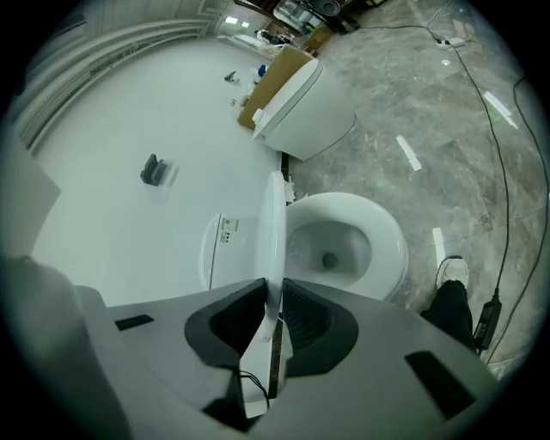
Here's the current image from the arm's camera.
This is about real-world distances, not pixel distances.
The spot at pixel (296, 135) lies at a distance from the spot at pixel (367, 185) of about 57 cm.
Taking depth into account, the spot at pixel (298, 122) and the spot at pixel (368, 221) are 77 cm apart.
The depth of the spot at pixel (368, 221) is 22 cm.
Of the spot at pixel (320, 124) and the spot at pixel (296, 135), the one with the larger depth is the spot at pixel (296, 135).
The estimated depth of the spot at pixel (367, 185) from the camera is 59 cm.
Along the camera's viewing axis, the spot at pixel (186, 187) is 74 cm out.
